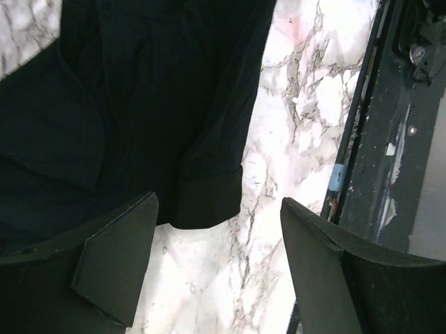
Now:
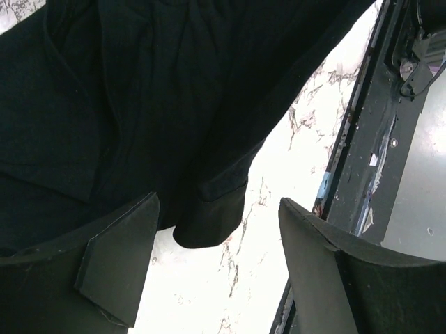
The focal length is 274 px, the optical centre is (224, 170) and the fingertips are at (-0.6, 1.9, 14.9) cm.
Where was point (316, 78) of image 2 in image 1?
[315, 72]
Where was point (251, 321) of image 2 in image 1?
[267, 313]
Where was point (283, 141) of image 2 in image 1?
[285, 134]
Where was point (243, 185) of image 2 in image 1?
[234, 171]
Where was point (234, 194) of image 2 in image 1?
[221, 178]
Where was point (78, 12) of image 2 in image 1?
[87, 37]
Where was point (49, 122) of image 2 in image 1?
[63, 127]
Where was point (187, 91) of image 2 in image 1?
[183, 93]
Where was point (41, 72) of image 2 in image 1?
[56, 86]
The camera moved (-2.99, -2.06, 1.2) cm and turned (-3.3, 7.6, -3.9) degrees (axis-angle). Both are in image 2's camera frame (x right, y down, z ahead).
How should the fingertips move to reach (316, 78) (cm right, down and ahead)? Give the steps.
In image 1: (315, 72)
Lens distortion: small
Without the rotation = (315, 72) rotated by (3.3, -7.6, 3.9) degrees = (284, 63)
Disparity in x = 284 - 316 = -32 px
Pixels from centre = 284 - 224 = 60 px
Depth = (focal length · move right - pixels from centre · move ahead) / disparity = (274 · (-2.99) - 60 · 1.2) / (-32) = (-819.26 - 72) / (-32) = -891.26 / (-32) = 27.9 cm
Right of the camera = (x - centre x) · depth / focal length = (316 - 224) · 27.9 / 274 = 9.4 cm
Down from the camera = (y - centre y) · depth / focal length = (78 - 170) · 27.9 / 274 = -9.4 cm
From the fingertips = (right, down, depth) - fingertips = (9.4, -9.4, 27.9) - (-0.6, 1.9, 14.9) = (10.0, -11.3, 13.0) cm
Between the fingers? no
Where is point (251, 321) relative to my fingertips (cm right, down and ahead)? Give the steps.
In image 1: (267, 313)
Lens distortion: small
Without the rotation = (267, 313) rotated by (3.3, -7.6, 3.9) degrees = (221, 294)
Disparity in x = 221 - 251 = -30 px
Pixels from centre = 221 - 224 = -3 px
Depth = (focal length · move right - pixels from centre · move ahead) / disparity = (274 · (-2.99) - (-3) · 1.2) / (-30) = (-819.26 - (-3.6)) / (-30) = -815.66 / (-30) = 27.2 cm
Right of the camera ≈ 2.7 cm
Down from the camera ≈ 15.2 cm
From the fingertips = (right, down, depth) - fingertips = (2.7, 15.2, 27.2) - (-0.6, 1.9, 14.9) = (3.3, 13.3, 12.3) cm
Between the fingers? no
